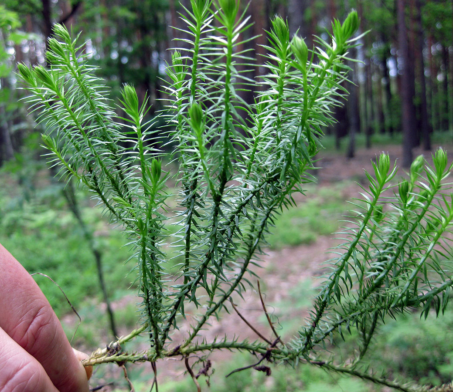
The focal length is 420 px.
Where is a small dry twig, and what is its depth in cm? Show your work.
Position in the image: (67, 300)
Edges: (39, 272), (78, 328)
Span in pixels = √((78 - 39)² + (328 - 272)²) = 68 px
Physical span ≈ 2.1 cm
Distance = focal length × physical span / span in pixels = 420 × 2.1 / 68 = 13.0 cm
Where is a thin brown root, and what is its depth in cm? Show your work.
Position in the image: (192, 373)
Edges: (185, 357), (200, 391)
Span in pixels = √((200 - 185)² + (391 - 357)²) = 37 px
Physical span ≈ 1.1 cm
Distance = focal length × physical span / span in pixels = 420 × 1.1 / 37 = 12.5 cm
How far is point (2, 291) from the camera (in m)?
0.110
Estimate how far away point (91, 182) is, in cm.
11.5
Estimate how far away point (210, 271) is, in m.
0.110
